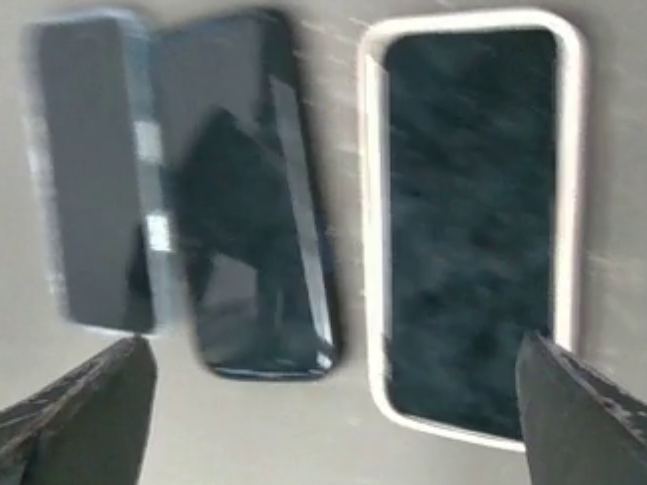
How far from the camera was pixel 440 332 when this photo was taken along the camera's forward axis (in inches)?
11.25

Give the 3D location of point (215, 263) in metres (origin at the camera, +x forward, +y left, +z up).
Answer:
(0.336, 0.046, -0.009)

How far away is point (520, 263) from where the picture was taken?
0.864 feet

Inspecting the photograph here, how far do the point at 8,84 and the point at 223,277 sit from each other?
16.4 cm

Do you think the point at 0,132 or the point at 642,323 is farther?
the point at 0,132

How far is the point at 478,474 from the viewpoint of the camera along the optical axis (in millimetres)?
300

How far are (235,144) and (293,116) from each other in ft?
0.102

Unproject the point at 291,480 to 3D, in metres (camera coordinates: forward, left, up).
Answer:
(0.352, 0.014, -0.107)

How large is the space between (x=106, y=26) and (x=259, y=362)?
0.527 ft

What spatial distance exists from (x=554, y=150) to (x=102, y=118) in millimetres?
206

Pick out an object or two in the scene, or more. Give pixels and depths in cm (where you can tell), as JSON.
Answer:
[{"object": "clear-rimmed case", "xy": [92, 169]}, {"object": "bare dark phone", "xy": [239, 189], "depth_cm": 32.2}]

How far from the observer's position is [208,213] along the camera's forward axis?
1.094ft

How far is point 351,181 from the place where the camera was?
306mm

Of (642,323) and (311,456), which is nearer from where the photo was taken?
(642,323)

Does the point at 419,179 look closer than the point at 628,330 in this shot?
No

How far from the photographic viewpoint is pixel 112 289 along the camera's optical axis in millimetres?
375

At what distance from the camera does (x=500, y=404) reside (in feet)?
0.919

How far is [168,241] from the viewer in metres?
0.352
